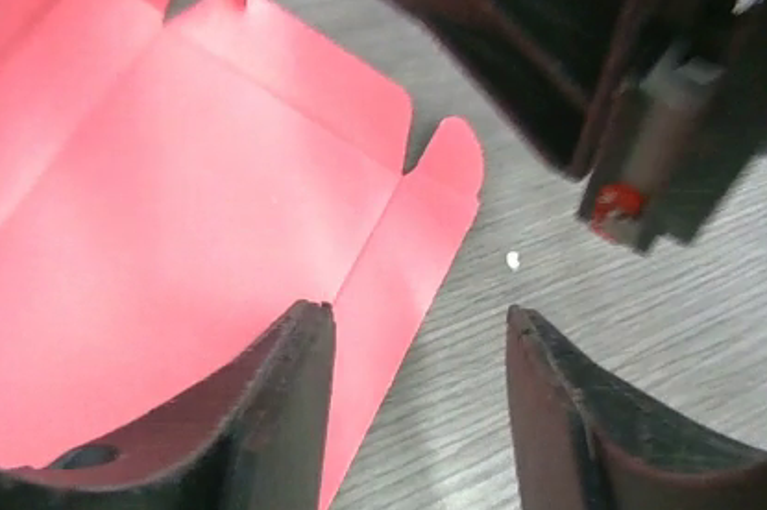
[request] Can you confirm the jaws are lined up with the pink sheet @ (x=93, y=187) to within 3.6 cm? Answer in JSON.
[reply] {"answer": false}
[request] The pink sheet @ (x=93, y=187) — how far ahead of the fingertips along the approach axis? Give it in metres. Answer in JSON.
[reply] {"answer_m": 0.049}
